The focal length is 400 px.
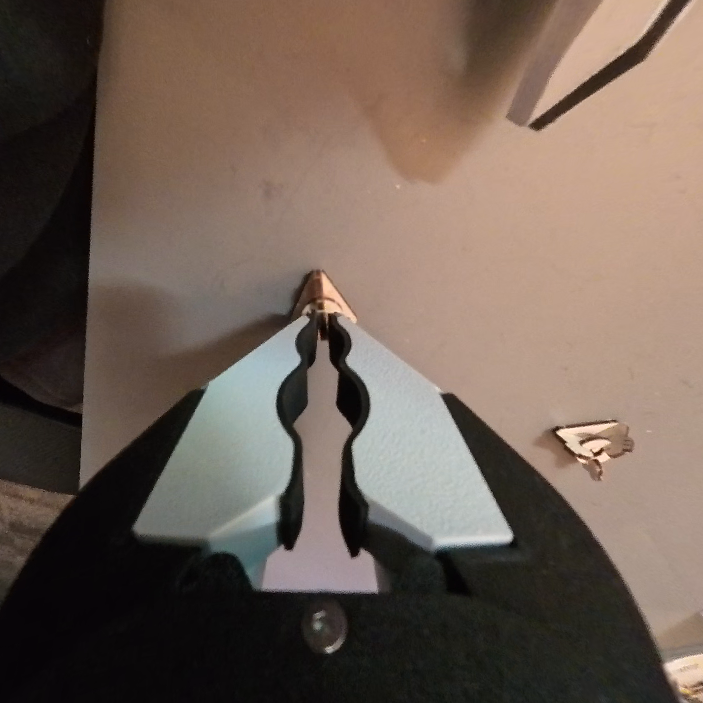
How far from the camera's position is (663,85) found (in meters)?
0.127

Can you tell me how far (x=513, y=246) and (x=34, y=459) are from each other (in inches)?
14.88

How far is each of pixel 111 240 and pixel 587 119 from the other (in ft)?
0.581

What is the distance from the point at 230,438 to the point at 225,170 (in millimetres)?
105

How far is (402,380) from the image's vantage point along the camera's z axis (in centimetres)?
10.0

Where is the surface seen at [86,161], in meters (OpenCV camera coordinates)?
(-0.098, -0.070, 0.139)

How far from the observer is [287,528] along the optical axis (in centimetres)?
7.2

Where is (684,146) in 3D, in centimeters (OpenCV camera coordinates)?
(10.7, -6.7, 13.7)

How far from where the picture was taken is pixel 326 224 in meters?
0.152

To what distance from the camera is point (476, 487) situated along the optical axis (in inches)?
2.91

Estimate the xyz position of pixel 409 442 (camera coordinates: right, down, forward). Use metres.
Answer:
(0.011, 0.019, 0.082)

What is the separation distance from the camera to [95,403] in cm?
20.6

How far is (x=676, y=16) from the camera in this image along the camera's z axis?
0.084m

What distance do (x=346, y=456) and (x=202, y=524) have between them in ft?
0.094

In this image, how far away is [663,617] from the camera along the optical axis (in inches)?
12.48

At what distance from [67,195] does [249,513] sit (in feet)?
0.470

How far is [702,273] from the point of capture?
0.531 feet

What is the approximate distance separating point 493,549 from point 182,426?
6.3 centimetres
